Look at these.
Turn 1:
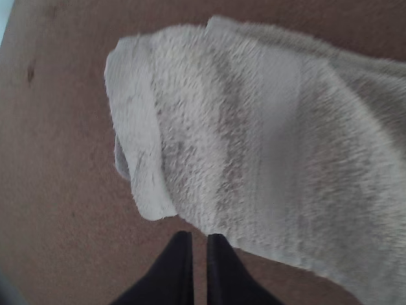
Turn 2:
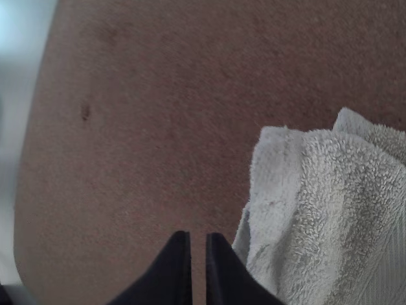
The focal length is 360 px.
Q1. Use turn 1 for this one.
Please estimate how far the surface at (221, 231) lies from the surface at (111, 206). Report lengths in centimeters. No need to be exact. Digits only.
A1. 9

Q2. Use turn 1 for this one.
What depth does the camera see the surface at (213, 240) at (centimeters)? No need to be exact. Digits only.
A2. 9

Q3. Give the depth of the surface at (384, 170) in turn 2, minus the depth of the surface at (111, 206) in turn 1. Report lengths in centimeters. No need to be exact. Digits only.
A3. -10

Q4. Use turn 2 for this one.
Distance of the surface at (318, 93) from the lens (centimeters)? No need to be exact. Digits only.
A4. 18

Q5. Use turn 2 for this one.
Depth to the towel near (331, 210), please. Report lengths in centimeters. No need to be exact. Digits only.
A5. 15

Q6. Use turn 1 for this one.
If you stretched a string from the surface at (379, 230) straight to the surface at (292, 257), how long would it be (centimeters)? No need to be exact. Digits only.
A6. 5

